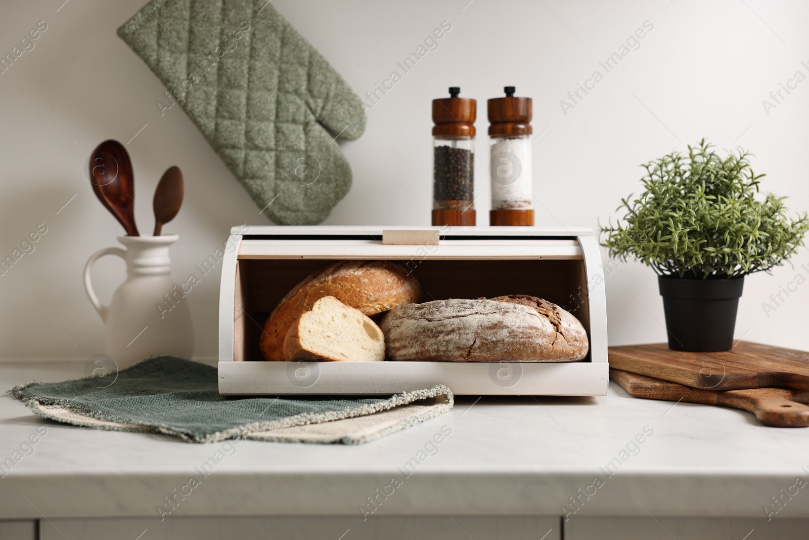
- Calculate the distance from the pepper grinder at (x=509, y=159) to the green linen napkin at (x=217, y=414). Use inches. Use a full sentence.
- The 3D distance between the pepper grinder at (x=509, y=159) and the green linen napkin at (x=217, y=414) comes to 17.0 in.
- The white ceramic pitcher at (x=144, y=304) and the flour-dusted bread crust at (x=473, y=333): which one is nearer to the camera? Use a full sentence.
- Of the white ceramic pitcher at (x=144, y=304) and the flour-dusted bread crust at (x=473, y=333), the camera is closer to the flour-dusted bread crust.
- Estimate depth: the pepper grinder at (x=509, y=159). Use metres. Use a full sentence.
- The pepper grinder at (x=509, y=159) sits 0.907 m from the camera.
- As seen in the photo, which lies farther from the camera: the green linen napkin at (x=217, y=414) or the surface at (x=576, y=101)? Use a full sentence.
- Depth comparison of the green linen napkin at (x=217, y=414) and the surface at (x=576, y=101): the farther is the surface at (x=576, y=101).
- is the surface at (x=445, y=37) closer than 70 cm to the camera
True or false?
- false
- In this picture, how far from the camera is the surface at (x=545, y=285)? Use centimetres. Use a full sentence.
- From where the picture was taken, the surface at (x=545, y=285) is about 93.7 cm away.
